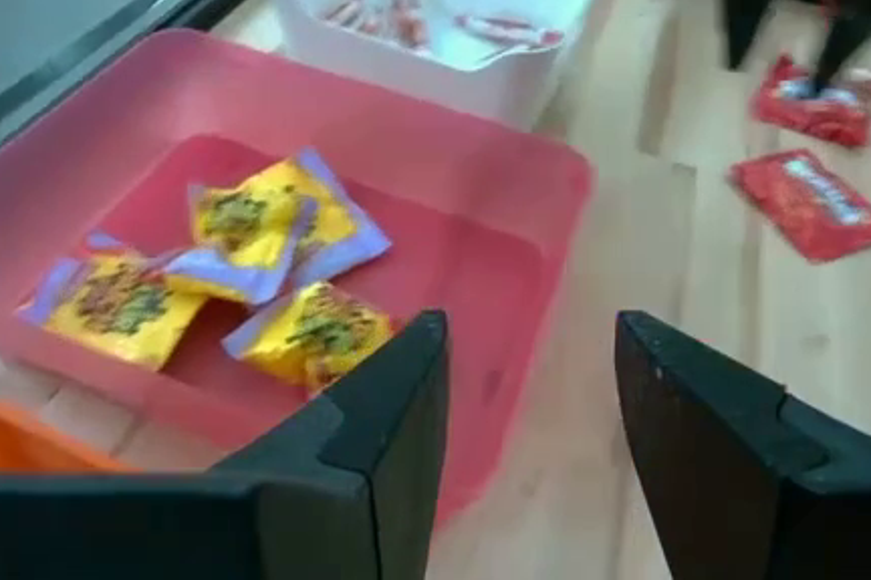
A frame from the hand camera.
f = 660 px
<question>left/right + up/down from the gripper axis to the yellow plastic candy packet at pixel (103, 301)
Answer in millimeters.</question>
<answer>The gripper should go 184 mm left and 82 mm down.</answer>
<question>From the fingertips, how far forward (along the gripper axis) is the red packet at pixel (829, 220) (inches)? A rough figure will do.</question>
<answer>That'd be 11 in.</answer>
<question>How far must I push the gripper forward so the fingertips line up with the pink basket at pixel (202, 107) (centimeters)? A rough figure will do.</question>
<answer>Close to 29 cm.</answer>
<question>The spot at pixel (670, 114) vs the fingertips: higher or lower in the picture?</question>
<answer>The spot at pixel (670, 114) is higher in the picture.</answer>
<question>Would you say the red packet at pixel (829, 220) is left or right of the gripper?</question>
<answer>My answer: right.</answer>
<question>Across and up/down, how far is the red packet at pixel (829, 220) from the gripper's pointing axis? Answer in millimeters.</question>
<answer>To line the gripper up with the red packet at pixel (829, 220) in its own frame, it should move 210 mm right and 81 mm down.</answer>
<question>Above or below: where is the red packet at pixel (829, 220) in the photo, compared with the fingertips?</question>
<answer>In the photo, the red packet at pixel (829, 220) is above the fingertips.</answer>
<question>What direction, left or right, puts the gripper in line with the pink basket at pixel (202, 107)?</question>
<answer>Confirmed: left.</answer>
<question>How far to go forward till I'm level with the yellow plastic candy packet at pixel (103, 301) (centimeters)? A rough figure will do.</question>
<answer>About 17 cm.</answer>
